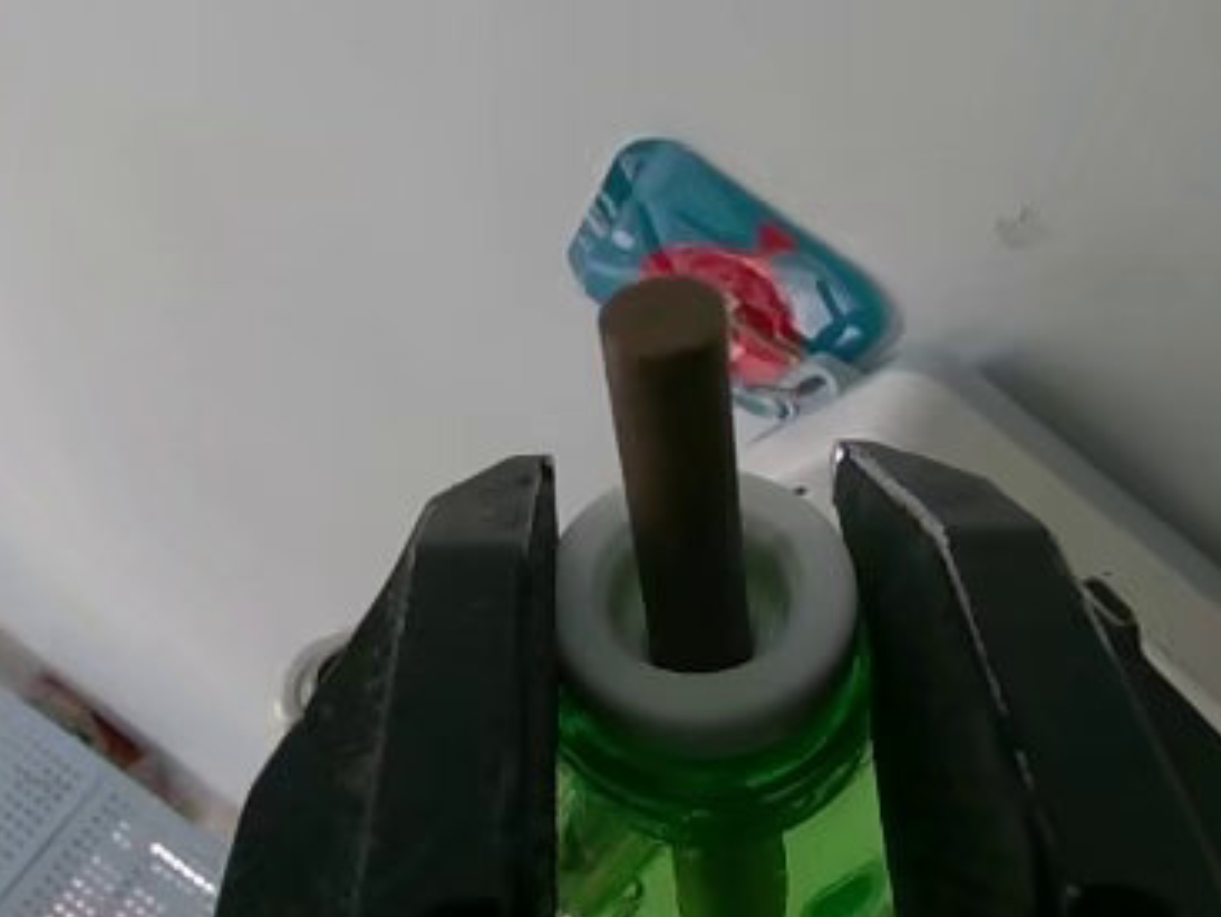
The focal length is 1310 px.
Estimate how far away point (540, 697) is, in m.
0.070
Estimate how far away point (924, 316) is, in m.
0.299
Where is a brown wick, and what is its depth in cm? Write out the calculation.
Location: (664, 443)
Edges: (659, 275), (689, 669)
Size in pixels = sqrt((689 - 659)^2 + (669 - 275)^2) = 395 px
True size ≈ 2.6 cm
Depth = focal length * true size / size in pixels = 1310 * 2.6 / 395 = 8.6 cm
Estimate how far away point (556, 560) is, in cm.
8.6
